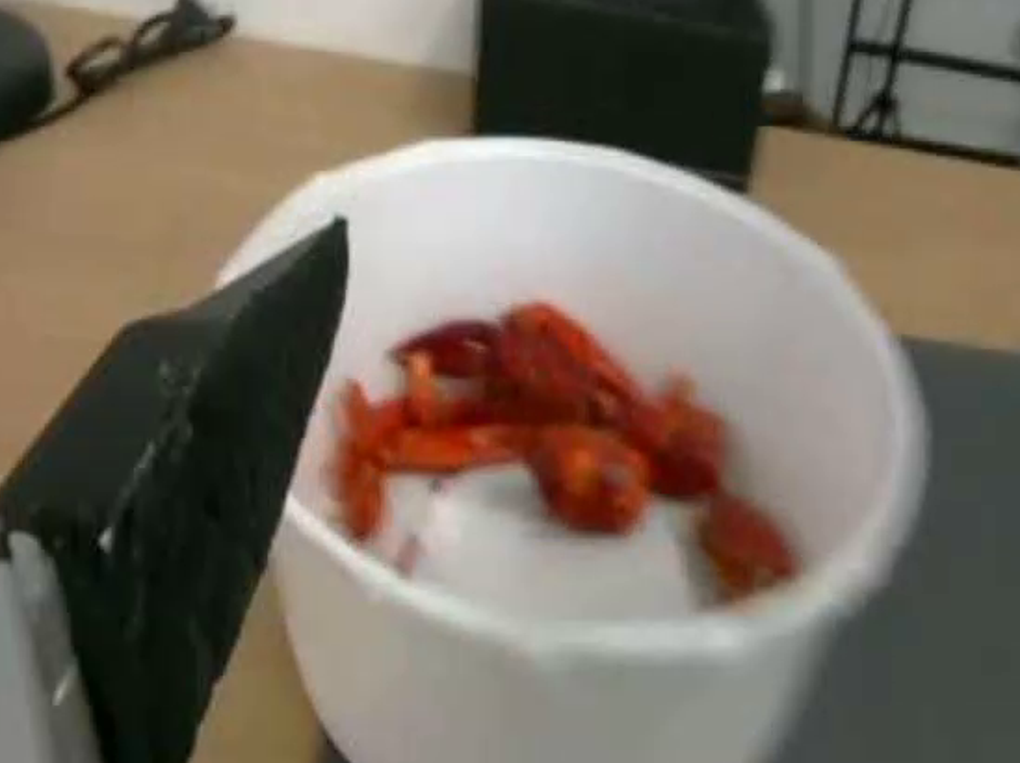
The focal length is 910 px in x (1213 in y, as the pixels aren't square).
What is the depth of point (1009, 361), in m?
0.521
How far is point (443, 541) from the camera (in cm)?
34.7
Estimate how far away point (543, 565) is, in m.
0.347
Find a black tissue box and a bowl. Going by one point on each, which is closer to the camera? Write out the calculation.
Black tissue box: at (653, 73), depth ≈ 60.3 cm
Bowl: at (534, 736), depth ≈ 23.6 cm
Comparison: 23.6 < 60.3
Answer: bowl
